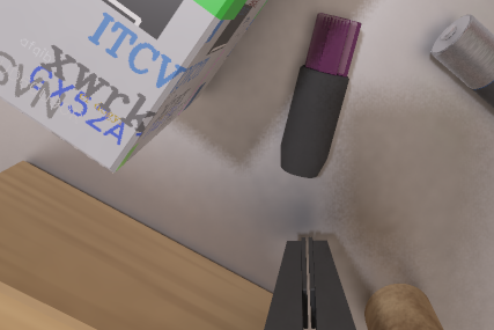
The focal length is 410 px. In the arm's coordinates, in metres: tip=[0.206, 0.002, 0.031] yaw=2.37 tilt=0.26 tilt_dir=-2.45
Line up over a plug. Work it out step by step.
Plug: pixel (318, 96)
Going straight down, the gripper lands at: (305, 234)
Error right in the image: about 0.004 m
Error up in the image: about 0.047 m
Image right, in the arm's axes = (cos(yaw), sin(yaw)) = (cos(2.37), sin(2.37)) = (-0.717, 0.697)
Image up, in the arm's axes = (-sin(yaw), cos(yaw)) = (-0.697, -0.717)
Move = error right * image right + error up * image up = 0.004 * (-0.717, 0.697) + 0.047 * (-0.697, -0.717) = (-0.036, -0.031) m
New position = tip + move = (0.206, 0.002) + (-0.036, -0.031) = (0.170, -0.029) m
Length of the move = sqrt((-0.036)^2 + (-0.031)^2) = 0.048 m
Already lined up (within 0.02 m)? 0.048 >= 0.02, so no
